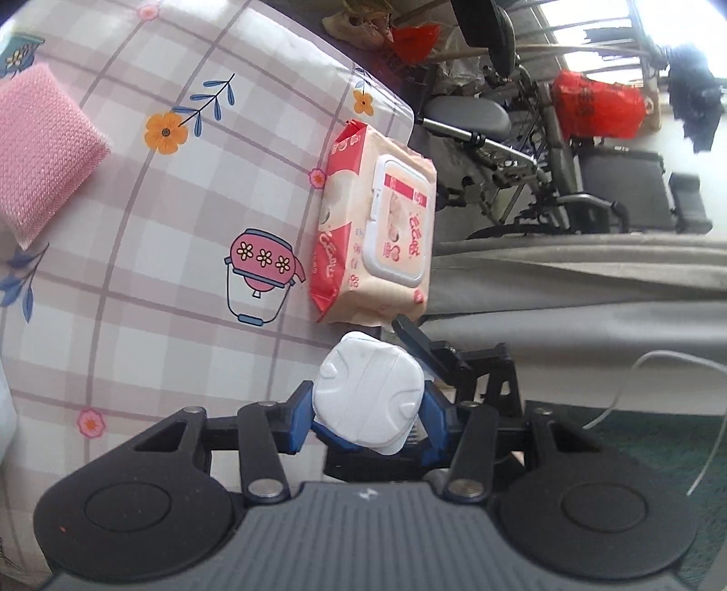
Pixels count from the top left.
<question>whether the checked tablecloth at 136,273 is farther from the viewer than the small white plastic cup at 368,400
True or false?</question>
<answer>True</answer>
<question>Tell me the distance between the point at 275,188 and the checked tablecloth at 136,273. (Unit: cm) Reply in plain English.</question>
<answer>Around 13.7cm.</answer>
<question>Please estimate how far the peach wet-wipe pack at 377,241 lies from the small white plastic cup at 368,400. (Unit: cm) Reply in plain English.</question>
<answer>Approximately 18.8cm.</answer>
